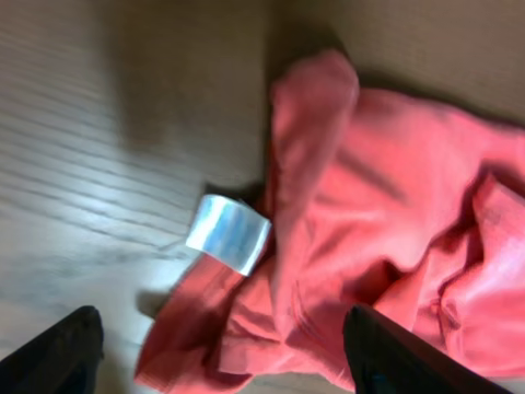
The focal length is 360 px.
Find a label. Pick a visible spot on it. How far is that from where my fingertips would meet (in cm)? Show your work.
Where the fingertips would meet: at (220, 323), depth ~ 9.5 cm
Label: at (229, 232), depth ~ 17.7 cm
Forward = object depth - fingertip depth = 17.7 - 9.5 = 8.2 cm
Right of the fingertips ~ 0.3 cm
Down from the fingertips ~ -1.6 cm
Distance = sqrt(forward**2 + right**2 + down**2) = sqrt(8.2**2 + 0.3**2 + (-1.6)**2) = 8.4 cm
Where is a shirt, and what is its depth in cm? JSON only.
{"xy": [396, 241], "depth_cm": 17.0}
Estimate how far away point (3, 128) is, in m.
0.152
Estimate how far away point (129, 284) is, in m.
0.188
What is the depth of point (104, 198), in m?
0.170
